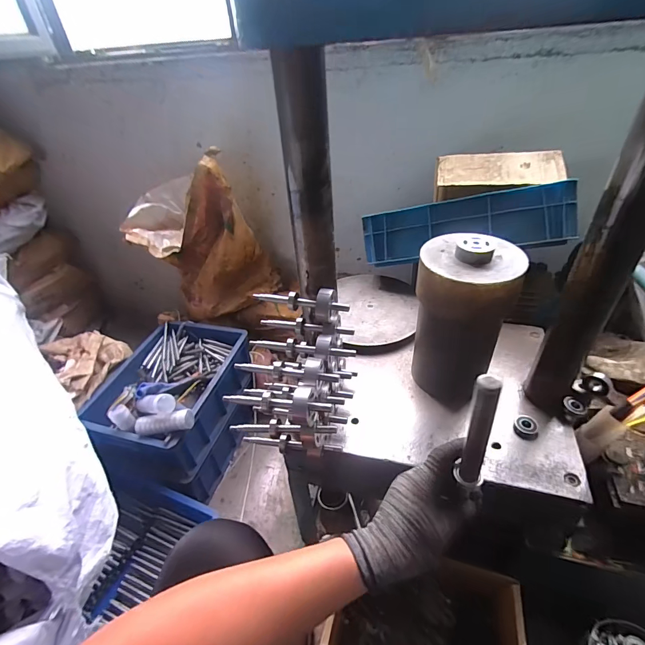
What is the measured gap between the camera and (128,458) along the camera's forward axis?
2.939ft

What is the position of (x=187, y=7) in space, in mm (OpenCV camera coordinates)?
(-553, -1290, 1505)

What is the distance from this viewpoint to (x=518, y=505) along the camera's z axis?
2.631 ft

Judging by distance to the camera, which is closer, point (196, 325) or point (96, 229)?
point (196, 325)

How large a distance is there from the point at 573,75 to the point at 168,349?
125.6 cm

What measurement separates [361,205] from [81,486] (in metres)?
0.996

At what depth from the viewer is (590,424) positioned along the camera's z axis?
2.066ft

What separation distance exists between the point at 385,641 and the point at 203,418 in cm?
60.8

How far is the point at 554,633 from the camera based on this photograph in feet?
2.327

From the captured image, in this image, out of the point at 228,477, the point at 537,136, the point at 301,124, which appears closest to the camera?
the point at 301,124

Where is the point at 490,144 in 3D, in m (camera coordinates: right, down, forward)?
(0.438, -0.465, 0.960)

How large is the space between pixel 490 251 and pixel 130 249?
1553mm

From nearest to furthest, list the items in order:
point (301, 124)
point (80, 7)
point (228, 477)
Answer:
point (301, 124) < point (228, 477) < point (80, 7)

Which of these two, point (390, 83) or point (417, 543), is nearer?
point (417, 543)

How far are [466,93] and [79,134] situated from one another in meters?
1.244

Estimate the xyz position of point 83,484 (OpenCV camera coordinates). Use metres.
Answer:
(-0.434, 0.295, 0.668)

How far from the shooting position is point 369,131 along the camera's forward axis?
1.027m

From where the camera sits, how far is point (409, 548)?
0.375 m

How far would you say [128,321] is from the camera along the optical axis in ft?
5.584

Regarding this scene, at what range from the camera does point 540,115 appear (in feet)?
2.940

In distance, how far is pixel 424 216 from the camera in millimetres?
830

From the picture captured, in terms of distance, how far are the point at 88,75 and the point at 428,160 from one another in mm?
1077

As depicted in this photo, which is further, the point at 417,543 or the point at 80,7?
the point at 80,7
